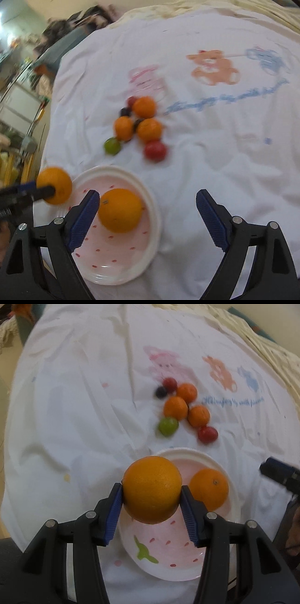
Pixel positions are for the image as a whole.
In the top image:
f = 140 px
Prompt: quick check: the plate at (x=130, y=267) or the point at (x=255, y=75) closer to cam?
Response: the plate at (x=130, y=267)

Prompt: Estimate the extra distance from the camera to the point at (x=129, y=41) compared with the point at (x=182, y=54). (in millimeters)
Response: 108 mm

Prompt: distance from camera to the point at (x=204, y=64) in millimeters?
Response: 262 mm

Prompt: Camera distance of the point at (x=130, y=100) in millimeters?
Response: 281 mm

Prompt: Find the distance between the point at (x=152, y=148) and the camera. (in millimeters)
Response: 219 mm

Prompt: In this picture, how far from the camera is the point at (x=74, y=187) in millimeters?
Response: 239 mm

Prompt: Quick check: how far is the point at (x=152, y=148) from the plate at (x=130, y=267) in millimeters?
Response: 181 mm

